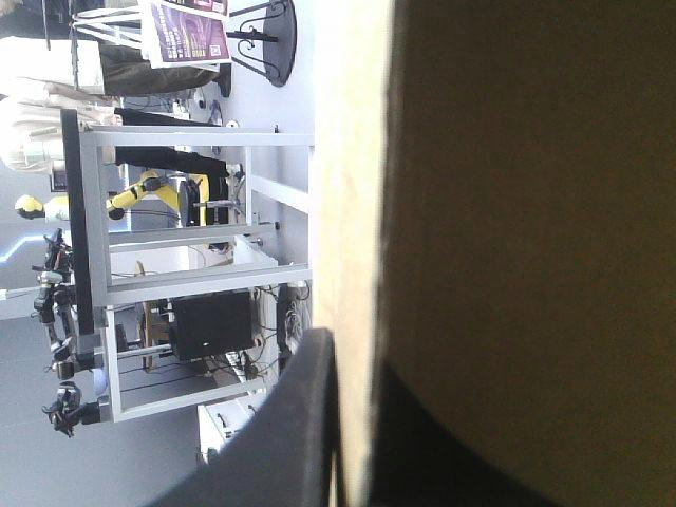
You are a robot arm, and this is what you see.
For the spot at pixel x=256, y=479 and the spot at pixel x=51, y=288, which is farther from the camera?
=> the spot at pixel x=51, y=288
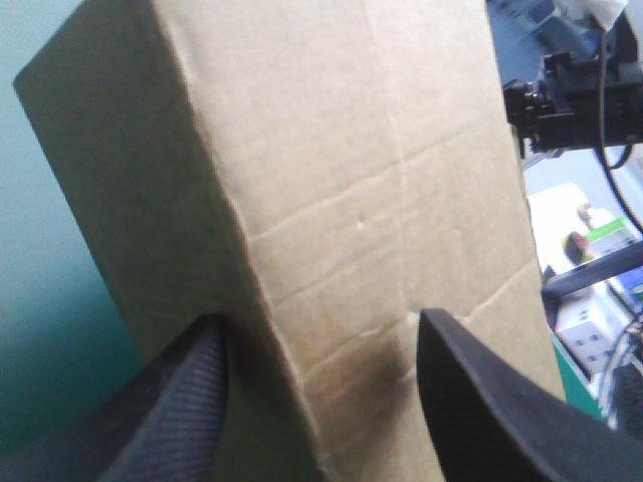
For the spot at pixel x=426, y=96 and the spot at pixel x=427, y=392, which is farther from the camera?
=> the spot at pixel x=426, y=96
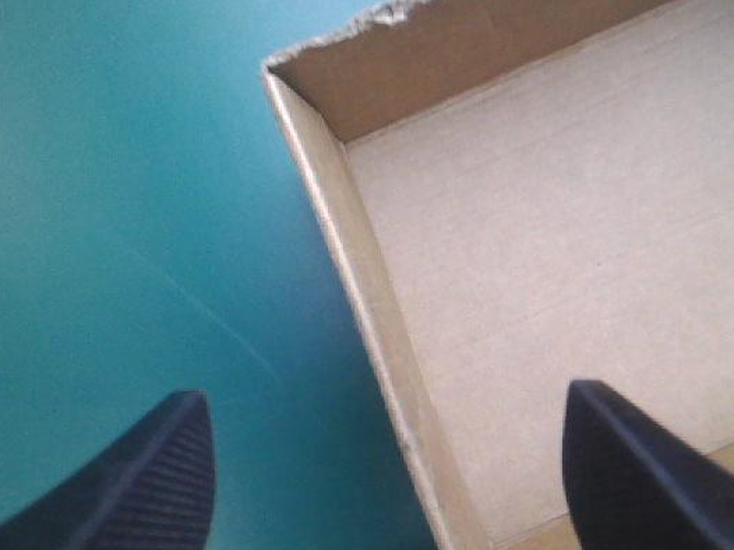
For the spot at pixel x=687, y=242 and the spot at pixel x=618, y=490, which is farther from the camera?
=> the spot at pixel x=687, y=242
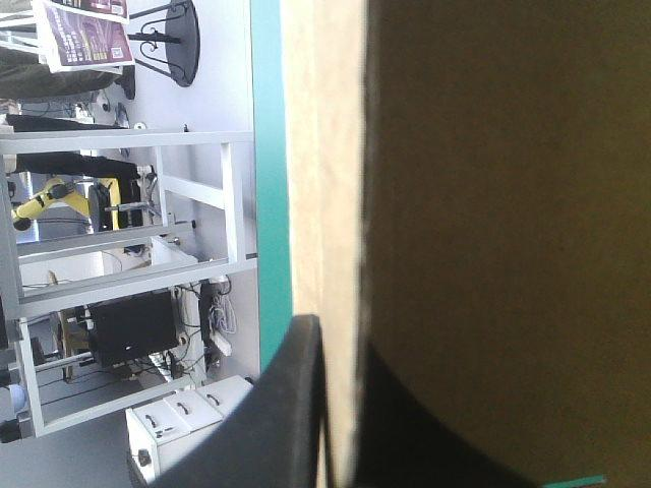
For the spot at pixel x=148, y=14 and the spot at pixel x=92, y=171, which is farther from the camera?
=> the spot at pixel x=92, y=171
